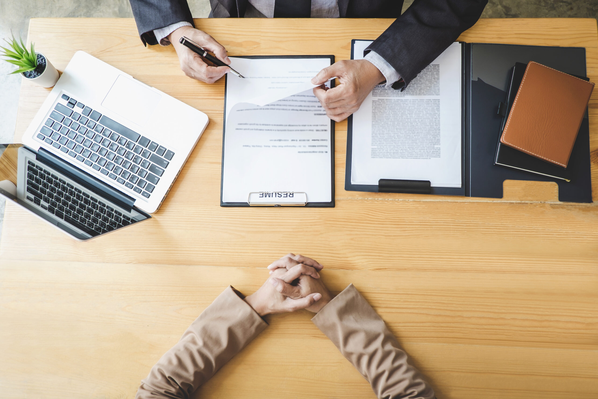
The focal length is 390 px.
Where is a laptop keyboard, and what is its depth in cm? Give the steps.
Location: (105, 146)
Opposite edges: (49, 117), (161, 174)
Span in the image = sqrt((161 - 49)^2 + (174 - 117)^2) = 126 px
True span: about 24.9 cm
Depth = focal length * true span / span in the image = 390 * 24.9 / 126 = 77.1 cm
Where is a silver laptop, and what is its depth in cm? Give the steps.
Location: (115, 131)
Opposite edges: (43, 105), (186, 158)
Span in the image = sqrt((186 - 43)^2 + (158 - 105)^2) = 153 px
True span: about 30.5 cm
Depth = focal length * true span / span in the image = 390 * 30.5 / 153 = 77.7 cm
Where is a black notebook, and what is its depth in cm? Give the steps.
Location: (515, 154)
Opposite edges: (512, 68), (533, 172)
Span in the image = sqrt((533 - 512)^2 + (172 - 68)^2) = 106 px
True span: about 20.9 cm
Depth = focal length * true span / span in the image = 390 * 20.9 / 106 = 76.9 cm
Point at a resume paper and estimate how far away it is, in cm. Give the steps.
Location: (411, 126)
Opposite edges: (375, 185), (460, 44)
Span in the image = sqrt((460 - 375)^2 + (185 - 44)^2) = 165 px
True span: about 33.2 cm
Depth = focal length * true span / span in the image = 390 * 33.2 / 165 = 78.5 cm
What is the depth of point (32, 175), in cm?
66.9
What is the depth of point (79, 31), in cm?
83.3
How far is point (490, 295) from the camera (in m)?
0.744
